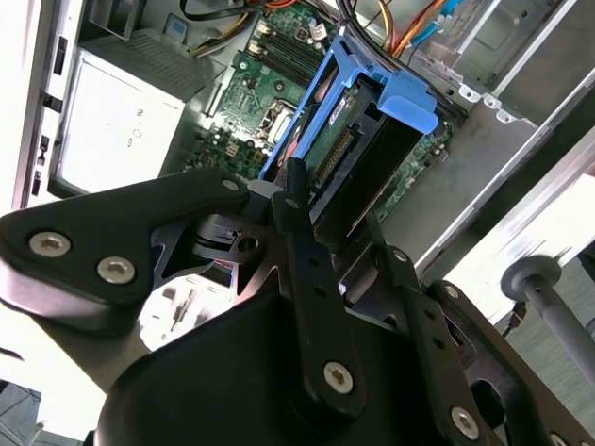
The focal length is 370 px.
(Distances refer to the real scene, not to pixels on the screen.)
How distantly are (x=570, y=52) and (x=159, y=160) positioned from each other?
0.346 metres

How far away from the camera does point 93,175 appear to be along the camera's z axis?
312 millimetres

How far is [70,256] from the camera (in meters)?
0.066

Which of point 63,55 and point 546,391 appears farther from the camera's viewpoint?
point 63,55

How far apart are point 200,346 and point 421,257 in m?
0.290

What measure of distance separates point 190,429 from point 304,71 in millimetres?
385

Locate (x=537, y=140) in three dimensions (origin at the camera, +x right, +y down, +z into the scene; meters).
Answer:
(0.173, -0.060, 0.268)

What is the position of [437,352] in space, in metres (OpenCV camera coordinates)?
(0.031, 0.029, 0.083)

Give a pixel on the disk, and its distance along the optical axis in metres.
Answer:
[368, 139], 0.129 metres

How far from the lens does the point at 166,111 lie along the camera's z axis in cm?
28.0

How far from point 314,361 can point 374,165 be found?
84 millimetres

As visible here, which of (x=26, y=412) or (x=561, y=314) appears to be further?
(x=26, y=412)

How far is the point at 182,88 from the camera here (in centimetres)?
29.5

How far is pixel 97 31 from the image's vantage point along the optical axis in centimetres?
27.7

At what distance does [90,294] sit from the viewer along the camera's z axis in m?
0.062

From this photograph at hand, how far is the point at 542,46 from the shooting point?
1.124 ft

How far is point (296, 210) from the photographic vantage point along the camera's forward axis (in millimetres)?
113

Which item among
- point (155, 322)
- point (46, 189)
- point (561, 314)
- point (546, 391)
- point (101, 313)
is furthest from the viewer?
point (155, 322)
